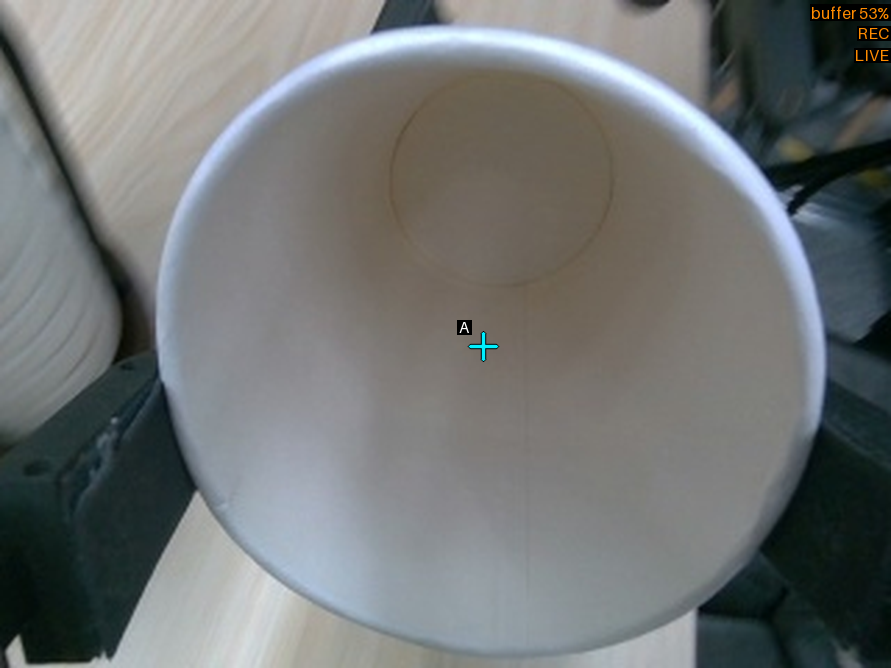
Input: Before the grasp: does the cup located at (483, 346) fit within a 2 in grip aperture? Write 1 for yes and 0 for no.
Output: 0
